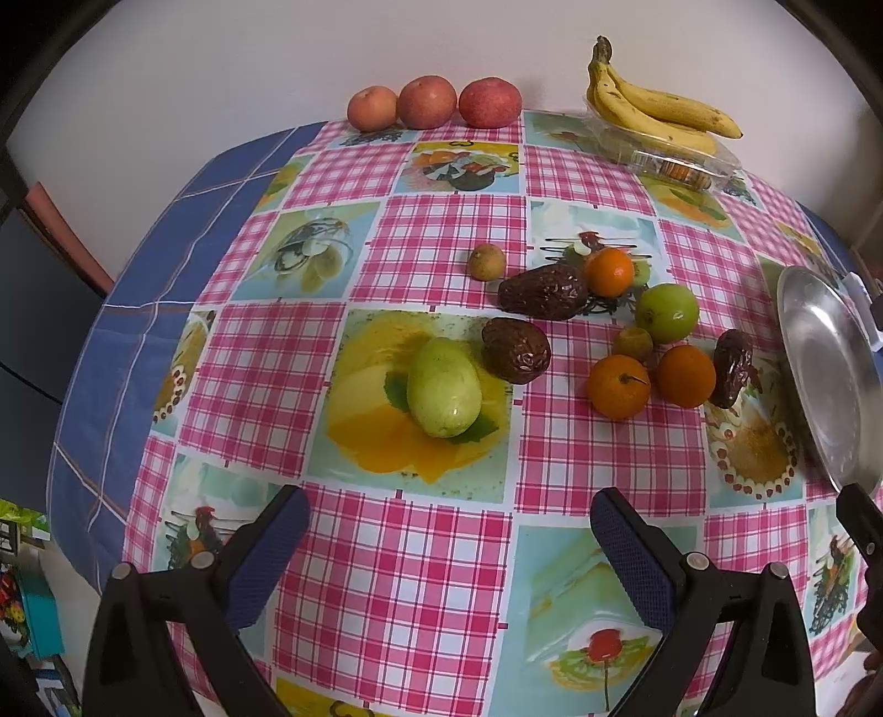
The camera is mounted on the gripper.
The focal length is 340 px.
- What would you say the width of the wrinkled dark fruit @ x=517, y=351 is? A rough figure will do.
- 4cm.
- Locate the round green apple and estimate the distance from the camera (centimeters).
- x=666, y=313, 17cm
